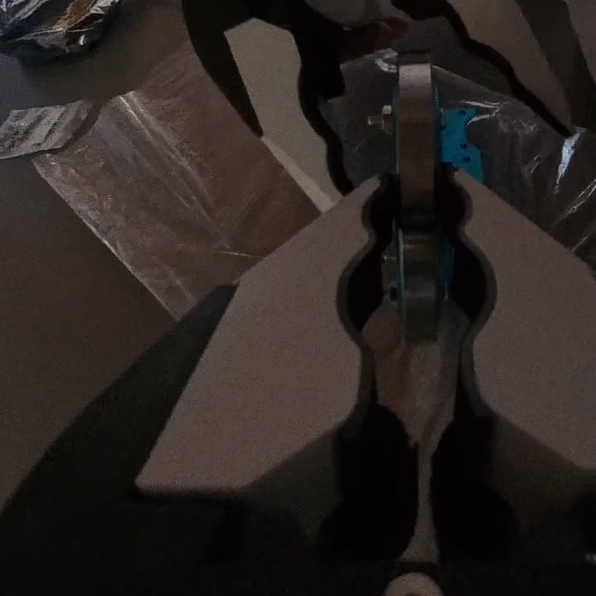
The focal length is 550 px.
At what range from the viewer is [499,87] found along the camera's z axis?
0.24 meters

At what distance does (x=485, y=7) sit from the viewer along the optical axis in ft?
0.55

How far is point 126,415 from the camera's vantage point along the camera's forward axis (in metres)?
0.08

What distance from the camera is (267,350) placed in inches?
3.40

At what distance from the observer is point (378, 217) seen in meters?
0.12

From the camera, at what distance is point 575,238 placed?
7.66 inches

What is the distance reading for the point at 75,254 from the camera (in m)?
0.30

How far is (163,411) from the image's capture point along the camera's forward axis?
0.08 m

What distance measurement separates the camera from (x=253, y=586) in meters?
0.06
